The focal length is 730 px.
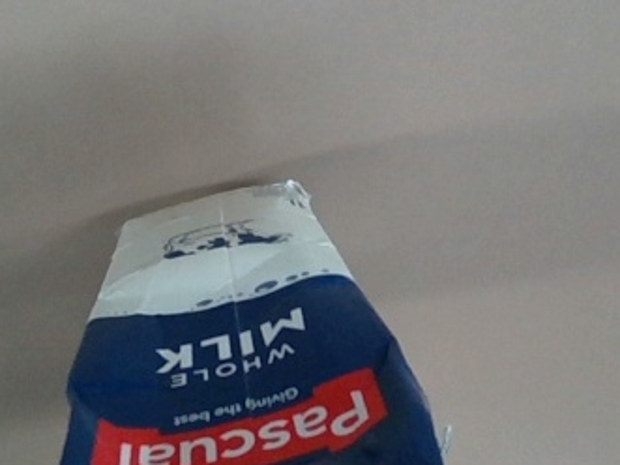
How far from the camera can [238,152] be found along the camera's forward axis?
315 mm

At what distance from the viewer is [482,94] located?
319mm

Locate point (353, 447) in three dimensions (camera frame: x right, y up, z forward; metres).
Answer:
(0.007, -0.033, 0.110)

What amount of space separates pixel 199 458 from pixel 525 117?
0.255 meters

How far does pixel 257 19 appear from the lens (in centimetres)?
29.7

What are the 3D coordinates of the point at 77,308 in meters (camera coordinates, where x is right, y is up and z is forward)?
(-0.107, -0.035, 0.333)

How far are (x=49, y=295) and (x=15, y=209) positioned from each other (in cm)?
4.2

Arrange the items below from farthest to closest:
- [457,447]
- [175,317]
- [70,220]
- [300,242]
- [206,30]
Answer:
[457,447] > [70,220] > [206,30] > [300,242] > [175,317]

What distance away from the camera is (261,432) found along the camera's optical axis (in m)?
0.116

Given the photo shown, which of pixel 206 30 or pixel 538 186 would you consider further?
pixel 538 186

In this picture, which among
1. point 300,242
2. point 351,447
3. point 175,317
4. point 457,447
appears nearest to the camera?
point 351,447

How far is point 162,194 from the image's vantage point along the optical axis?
0.318 meters

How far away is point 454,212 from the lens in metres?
0.338

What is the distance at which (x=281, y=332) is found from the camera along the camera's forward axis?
0.141 m

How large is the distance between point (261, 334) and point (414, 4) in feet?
0.663

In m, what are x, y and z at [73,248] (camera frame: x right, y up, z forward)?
(-0.105, -0.007, 0.322)

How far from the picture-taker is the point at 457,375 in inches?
14.64

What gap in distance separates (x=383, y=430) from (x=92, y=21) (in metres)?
0.231

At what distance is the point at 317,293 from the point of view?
15.1cm

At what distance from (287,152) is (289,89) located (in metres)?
0.027

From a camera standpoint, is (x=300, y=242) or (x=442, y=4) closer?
(x=300, y=242)

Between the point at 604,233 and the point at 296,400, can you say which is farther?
the point at 604,233

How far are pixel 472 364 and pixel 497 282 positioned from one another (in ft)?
0.155
